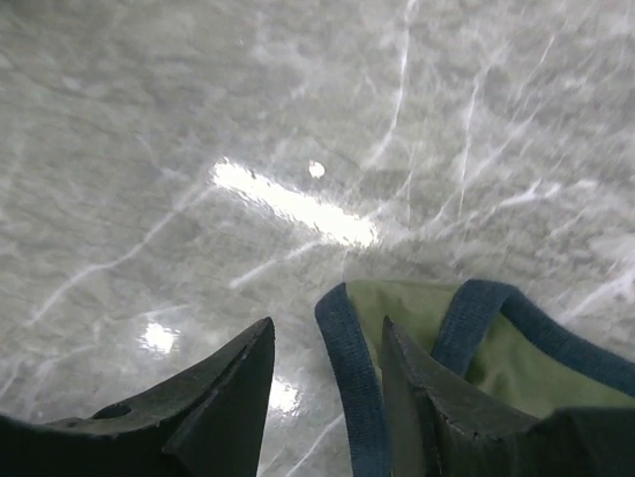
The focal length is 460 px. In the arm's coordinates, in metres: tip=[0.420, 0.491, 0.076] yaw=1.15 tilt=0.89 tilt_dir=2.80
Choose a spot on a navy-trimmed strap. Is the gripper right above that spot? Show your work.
Navy-trimmed strap: pixel (477, 303)
Spot straight below the gripper: (337, 321)
Gap right in the picture: about 0.055 m
Gap up in the picture: about 0.008 m
Picture right, in the arm's axes = (cos(yaw), sin(yaw)) = (cos(1.15), sin(1.15)) = (0.408, 0.913)
Picture up, in the arm's axes = (-sin(yaw), cos(yaw)) = (-0.913, 0.408)
Move = gap right * picture right + gap up * picture up = 0.055 * (0.408, 0.913) + 0.008 * (-0.913, 0.408) = (0.015, 0.053) m
Goal = tip + move = (0.420, 0.491) + (0.015, 0.053) = (0.435, 0.544) m
Distance to move = sqrt(0.015^2 + 0.053^2) = 0.055 m
Lined up (within 0.02 m)? 0.055 >= 0.02, so no
